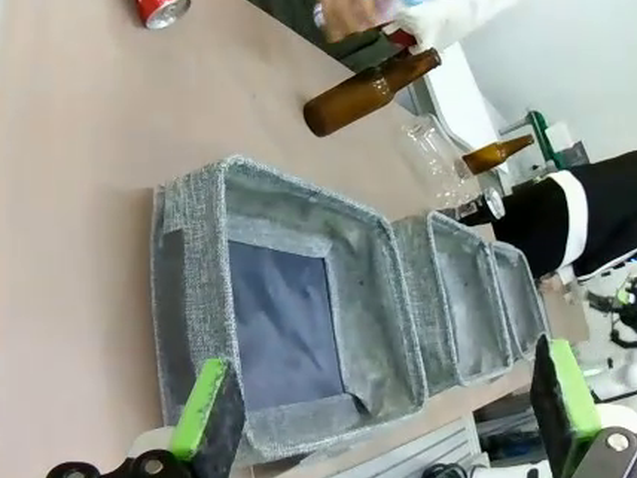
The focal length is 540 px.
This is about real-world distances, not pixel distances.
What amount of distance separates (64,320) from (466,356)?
667 millimetres

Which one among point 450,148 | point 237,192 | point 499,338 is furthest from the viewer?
point 450,148

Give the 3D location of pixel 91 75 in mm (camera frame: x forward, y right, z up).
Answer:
(419, -194, 140)

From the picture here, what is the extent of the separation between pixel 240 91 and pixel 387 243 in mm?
241

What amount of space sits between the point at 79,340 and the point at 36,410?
2.37 inches

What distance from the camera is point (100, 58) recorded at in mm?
433

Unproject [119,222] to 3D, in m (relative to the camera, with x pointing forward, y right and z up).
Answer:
(0.401, -0.155, 0.012)

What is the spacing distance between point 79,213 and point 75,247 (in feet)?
0.090

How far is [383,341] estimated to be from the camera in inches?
23.19

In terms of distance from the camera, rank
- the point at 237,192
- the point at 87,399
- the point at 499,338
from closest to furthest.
the point at 87,399, the point at 237,192, the point at 499,338

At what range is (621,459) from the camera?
0.082 m

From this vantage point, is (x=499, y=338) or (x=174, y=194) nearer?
(x=174, y=194)

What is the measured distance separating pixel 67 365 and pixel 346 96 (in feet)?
1.560

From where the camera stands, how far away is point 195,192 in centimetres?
38.6

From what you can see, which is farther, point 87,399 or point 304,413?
point 304,413

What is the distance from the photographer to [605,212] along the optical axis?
129.3 centimetres

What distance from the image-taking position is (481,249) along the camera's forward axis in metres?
0.875

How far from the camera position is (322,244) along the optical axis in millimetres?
603

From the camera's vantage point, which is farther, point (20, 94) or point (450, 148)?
point (450, 148)

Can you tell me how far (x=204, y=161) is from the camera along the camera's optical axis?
0.509m

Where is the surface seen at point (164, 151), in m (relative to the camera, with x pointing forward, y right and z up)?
(0.468, -0.138, 0.079)

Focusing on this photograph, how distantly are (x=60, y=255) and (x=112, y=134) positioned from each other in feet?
0.406

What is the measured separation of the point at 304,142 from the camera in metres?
0.682
